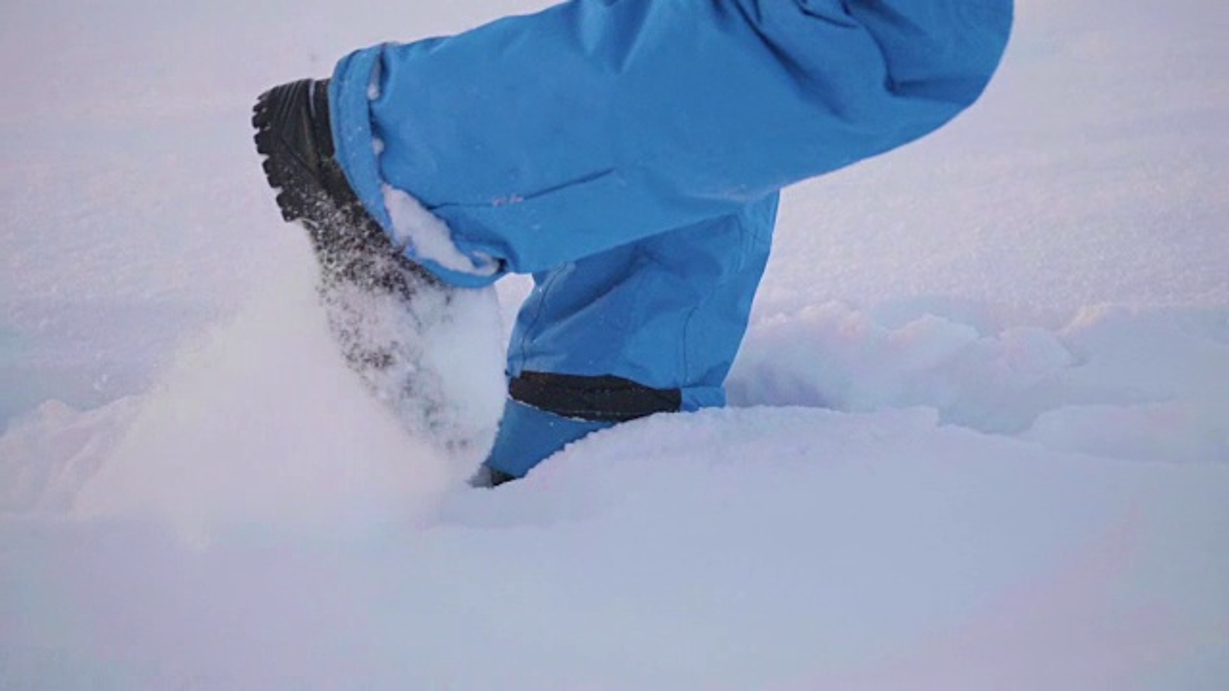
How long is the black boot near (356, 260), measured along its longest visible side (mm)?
300

